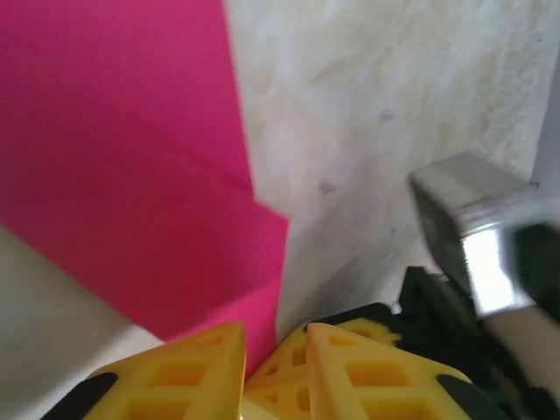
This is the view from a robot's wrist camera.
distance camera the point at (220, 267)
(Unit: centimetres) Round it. Approximately 11 cm.
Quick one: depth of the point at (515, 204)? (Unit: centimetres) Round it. Approximately 8 cm.
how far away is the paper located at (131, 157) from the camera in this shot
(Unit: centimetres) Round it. Approximately 9 cm.
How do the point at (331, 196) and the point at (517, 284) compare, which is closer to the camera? The point at (517, 284).
